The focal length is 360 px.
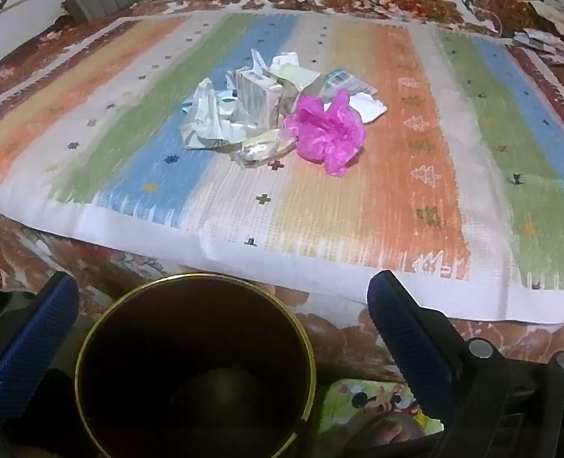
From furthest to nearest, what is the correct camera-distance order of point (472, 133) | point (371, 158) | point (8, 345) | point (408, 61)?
point (408, 61) → point (472, 133) → point (371, 158) → point (8, 345)

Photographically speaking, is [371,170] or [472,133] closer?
[371,170]

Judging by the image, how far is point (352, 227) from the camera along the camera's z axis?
0.376 m

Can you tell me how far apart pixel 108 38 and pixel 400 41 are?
0.836m

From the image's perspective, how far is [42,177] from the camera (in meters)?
0.444

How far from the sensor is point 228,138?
443 mm

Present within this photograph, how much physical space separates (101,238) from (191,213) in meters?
0.123

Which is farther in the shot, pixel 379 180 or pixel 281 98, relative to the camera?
pixel 281 98

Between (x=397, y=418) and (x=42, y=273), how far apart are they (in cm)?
68.7

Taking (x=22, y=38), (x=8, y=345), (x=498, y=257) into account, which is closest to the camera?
(x=8, y=345)

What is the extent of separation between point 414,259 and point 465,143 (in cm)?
24.1

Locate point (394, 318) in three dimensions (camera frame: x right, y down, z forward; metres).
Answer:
(0.034, 0.027, 0.102)

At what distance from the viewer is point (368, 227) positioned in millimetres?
376

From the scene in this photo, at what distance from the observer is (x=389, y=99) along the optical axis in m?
0.566

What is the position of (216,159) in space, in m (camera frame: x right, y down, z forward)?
(-0.084, -0.090, 0.453)

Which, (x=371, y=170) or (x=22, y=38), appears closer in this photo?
(x=371, y=170)

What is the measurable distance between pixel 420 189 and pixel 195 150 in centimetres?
30.1

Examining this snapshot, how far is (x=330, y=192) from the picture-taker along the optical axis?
1.341 ft

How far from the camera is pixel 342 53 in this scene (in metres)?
0.698

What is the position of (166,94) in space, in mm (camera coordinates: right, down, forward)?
(-205, -242, 590)

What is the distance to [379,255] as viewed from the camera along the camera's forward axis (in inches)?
14.31

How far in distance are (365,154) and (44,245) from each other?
1.623 ft

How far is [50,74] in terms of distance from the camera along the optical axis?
0.716 meters
